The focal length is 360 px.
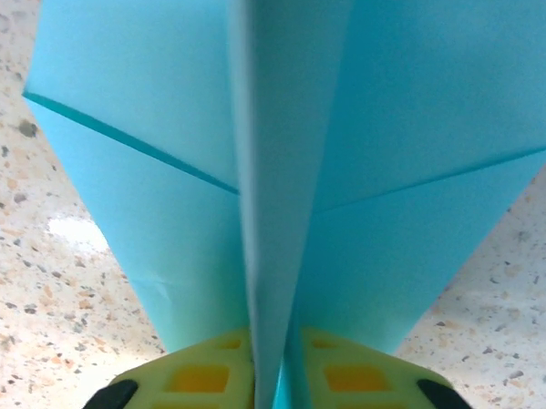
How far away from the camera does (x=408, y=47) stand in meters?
0.069

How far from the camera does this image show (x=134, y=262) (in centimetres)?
8.4

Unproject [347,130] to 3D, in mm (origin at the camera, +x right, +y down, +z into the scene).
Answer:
(15, -15, 74)

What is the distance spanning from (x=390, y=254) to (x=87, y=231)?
0.071m

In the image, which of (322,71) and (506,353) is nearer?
(322,71)

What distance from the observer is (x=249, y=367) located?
6.8 cm

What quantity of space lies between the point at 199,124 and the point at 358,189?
0.037 m

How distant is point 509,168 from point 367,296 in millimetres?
42

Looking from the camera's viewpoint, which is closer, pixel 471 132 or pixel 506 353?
pixel 471 132

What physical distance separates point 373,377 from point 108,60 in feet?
0.261

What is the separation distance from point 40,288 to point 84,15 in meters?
0.065

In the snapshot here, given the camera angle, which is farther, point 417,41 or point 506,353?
point 506,353

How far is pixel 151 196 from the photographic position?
0.078 meters

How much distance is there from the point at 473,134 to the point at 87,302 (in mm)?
98

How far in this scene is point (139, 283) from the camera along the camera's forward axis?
0.283ft

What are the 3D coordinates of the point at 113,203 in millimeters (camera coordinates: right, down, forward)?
(-36, 0, 79)

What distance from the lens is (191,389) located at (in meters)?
0.070

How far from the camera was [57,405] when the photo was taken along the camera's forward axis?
0.101 m

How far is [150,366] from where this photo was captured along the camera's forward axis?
68mm

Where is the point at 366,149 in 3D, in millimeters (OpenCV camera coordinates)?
(20, -11, 75)

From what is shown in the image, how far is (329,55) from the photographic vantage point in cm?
6.9
